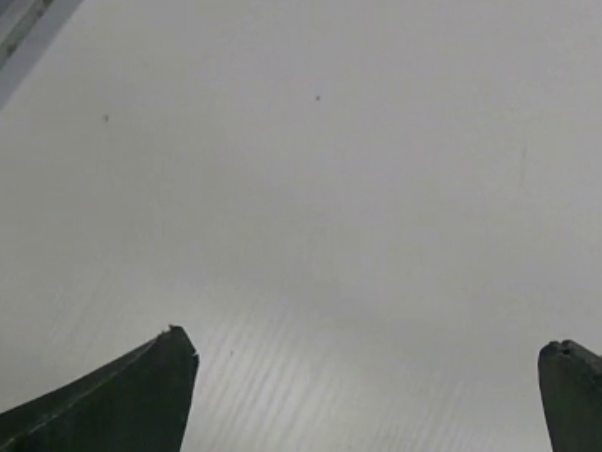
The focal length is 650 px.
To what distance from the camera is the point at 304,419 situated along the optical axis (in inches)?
11.93

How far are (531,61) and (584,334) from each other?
16.4 centimetres

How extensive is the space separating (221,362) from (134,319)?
0.153 ft

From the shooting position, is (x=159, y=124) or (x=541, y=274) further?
(x=159, y=124)

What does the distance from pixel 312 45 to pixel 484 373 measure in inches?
8.05

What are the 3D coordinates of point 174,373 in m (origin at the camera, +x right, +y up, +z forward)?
(-0.028, -0.033, 0.145)

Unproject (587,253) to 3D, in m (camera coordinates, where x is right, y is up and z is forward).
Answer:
(0.156, -0.014, 0.334)

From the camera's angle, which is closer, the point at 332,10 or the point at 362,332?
the point at 362,332

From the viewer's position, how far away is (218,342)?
0.316 meters

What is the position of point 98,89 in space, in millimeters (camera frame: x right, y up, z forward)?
(-105, 71, 362)

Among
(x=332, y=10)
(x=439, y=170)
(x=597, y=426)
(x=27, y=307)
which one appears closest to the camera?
(x=597, y=426)

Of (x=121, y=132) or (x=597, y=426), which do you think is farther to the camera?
(x=121, y=132)

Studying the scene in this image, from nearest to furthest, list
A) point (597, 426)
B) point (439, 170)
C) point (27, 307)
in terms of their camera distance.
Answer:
point (597, 426) → point (27, 307) → point (439, 170)

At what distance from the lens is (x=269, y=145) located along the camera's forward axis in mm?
352

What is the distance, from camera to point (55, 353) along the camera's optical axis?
313 mm

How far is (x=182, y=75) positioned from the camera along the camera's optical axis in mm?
366

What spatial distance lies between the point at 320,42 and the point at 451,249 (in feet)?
0.461

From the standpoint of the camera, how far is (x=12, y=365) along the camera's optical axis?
0.311 metres

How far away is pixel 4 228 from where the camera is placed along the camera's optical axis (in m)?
0.335

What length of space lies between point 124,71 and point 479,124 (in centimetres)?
19.5

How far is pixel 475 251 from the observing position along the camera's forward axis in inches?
13.13

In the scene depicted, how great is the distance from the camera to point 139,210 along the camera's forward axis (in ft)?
1.111

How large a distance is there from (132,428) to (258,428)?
0.620ft
